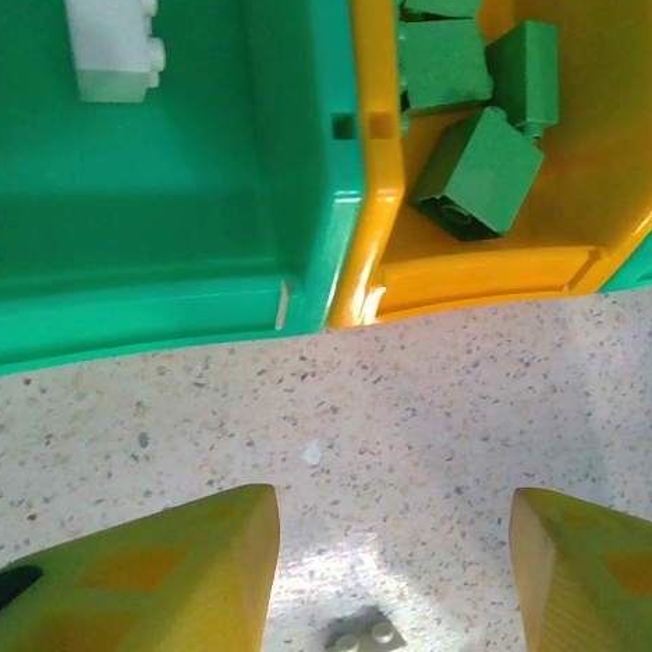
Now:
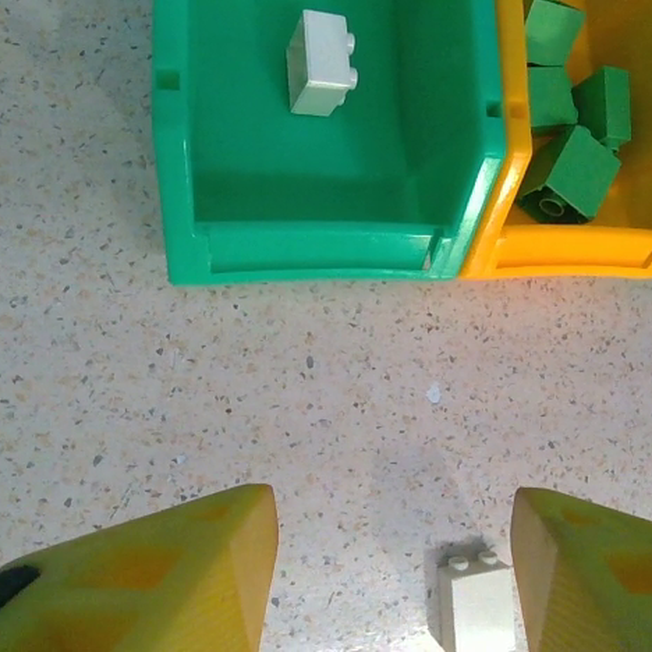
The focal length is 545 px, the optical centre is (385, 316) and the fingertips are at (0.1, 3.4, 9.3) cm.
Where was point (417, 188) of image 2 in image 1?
[272, 204]
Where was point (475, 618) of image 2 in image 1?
out of view
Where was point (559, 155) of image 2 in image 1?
[463, 151]
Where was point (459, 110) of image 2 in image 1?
[302, 117]
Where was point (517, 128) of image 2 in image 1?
[381, 153]
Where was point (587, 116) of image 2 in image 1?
[504, 87]
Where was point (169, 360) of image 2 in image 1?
out of view
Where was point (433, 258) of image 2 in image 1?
[286, 316]
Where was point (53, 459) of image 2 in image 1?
out of view
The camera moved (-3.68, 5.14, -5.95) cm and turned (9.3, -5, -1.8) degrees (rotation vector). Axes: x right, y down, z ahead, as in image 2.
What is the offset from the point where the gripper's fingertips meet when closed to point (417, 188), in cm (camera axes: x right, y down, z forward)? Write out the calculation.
Match in image 1: (272, 204)
Lens distortion: small
With the camera's turn undone = (272, 204) rotated by (-9.3, 5, 1.8) degrees = (325, 292)
Shift in y = 292 - 188 = 104 px
Pixels from centre = 292 - 316 = -24 px
Depth = (focal length * move down - pixels from centre * move ahead) / shift = (545 * 5.14 - (-24) * (-5.95)) / 104 = (2801.3 - 142.8) / 104 = 2658.5 / 104 = 25.6 cm
Right of the camera = (x - centre x) * depth / focal length = (417 - 385) * 25.6 / 545 = 1.5 cm
Down from the camera = (y - centre y) * depth / focal length = (188 - 316) * 25.6 / 545 = -6.0 cm
Offset = (right, down, depth) - fingertips = (1.5, -6.0, 25.6) - (0.1, 3.4, 9.3) = (1.4, -9.4, 16.3) cm
Is that point where the fingertips would close? no
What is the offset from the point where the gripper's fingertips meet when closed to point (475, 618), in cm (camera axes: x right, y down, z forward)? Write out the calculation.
Match in image 1: out of view, so can't triangulate
Estimated depth: about 24.9 cm
Right of the camera = (x - centre x) * depth / focal length = (475 - 385) * 24.9 / 545 = 4.1 cm
Down from the camera = (y - centre y) * depth / focal length = (618 - 316) * 24.9 / 545 = 13.8 cm
Offset = (right, down, depth) - fingertips = (4.1, 13.8, 24.9) - (0.1, 3.4, 9.3) = (4.0, 10.4, 15.6) cm
Is that point where the fingertips would close? no
